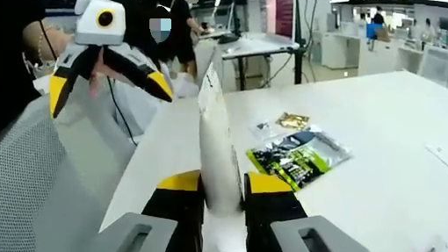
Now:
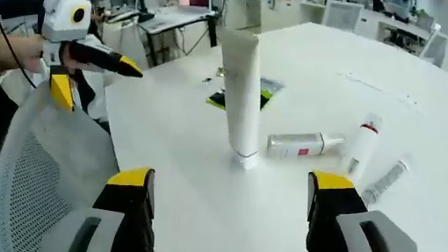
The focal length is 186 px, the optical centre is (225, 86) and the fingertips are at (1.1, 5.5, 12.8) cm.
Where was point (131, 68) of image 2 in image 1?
[158, 88]
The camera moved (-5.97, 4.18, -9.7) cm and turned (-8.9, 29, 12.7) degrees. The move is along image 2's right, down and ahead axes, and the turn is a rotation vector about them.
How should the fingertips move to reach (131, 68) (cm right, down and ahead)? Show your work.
In image 1: (158, 88)
Lens distortion: noticeable, but triangulation still works here
With the camera's turn undone = (158, 88) rotated by (8.9, -29, -12.7) degrees = (12, 88)
Disparity in x = 12 - 131 = -119 px
Pixels from centre = 12 - 225 = -213 px
Depth = (focal length * move right - pixels from centre * move ahead) / disparity = (186 * (-5.97) - (-213) * (-9.7)) / (-119) = (-1110.42 - 2066.1) / (-119) = -3176.52 / (-119) = 26.7 cm
Right of the camera ~ -14.9 cm
Down from the camera ~ -2.8 cm
Offset = (right, down, depth) - fingertips = (-14.9, -2.8, 26.7) - (1.1, 5.5, 12.8) = (-16.0, -8.3, 13.9) cm
Between the fingers? no
